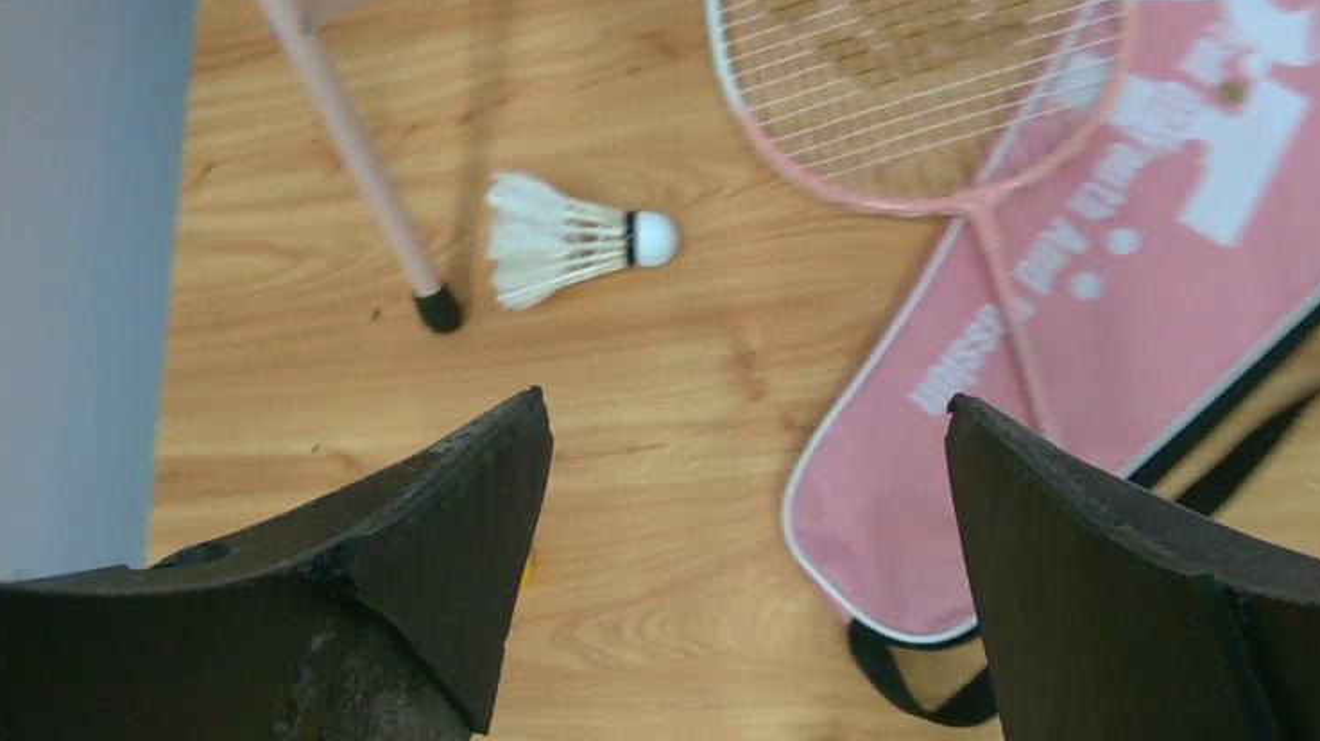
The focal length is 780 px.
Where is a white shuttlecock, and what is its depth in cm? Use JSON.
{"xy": [565, 237], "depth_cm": 35.1}
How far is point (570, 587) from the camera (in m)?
0.359
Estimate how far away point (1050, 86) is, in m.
0.353
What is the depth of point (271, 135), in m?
0.437
